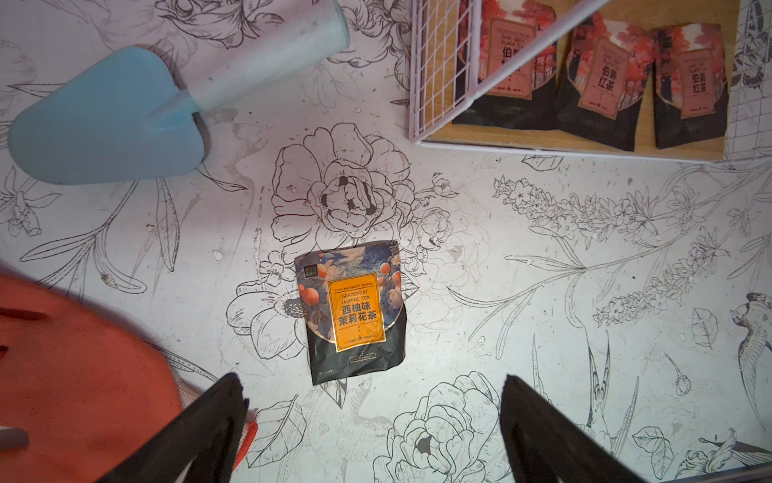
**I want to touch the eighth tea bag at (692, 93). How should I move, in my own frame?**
Looks like 26.7 cm right, 8.6 cm up and 18.9 cm forward.

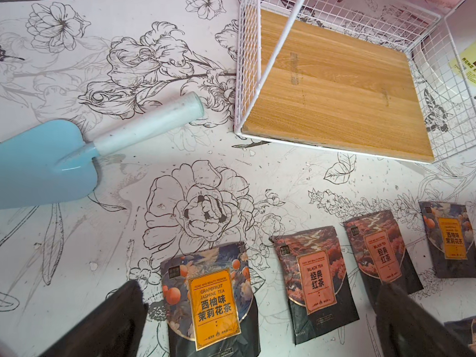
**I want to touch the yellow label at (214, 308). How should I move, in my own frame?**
Looks like 4.0 cm left, 11.1 cm down and 6.7 cm forward.

